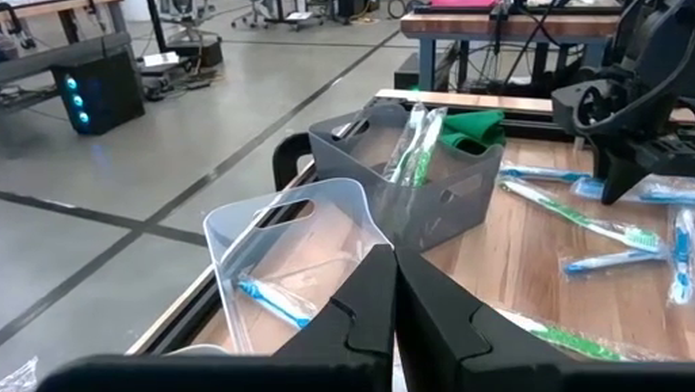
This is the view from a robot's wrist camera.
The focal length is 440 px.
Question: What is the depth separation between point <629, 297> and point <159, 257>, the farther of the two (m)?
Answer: About 1.51 m.

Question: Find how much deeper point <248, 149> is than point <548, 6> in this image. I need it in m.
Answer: About 1.27 m.

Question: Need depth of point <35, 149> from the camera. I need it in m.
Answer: About 2.99 m.

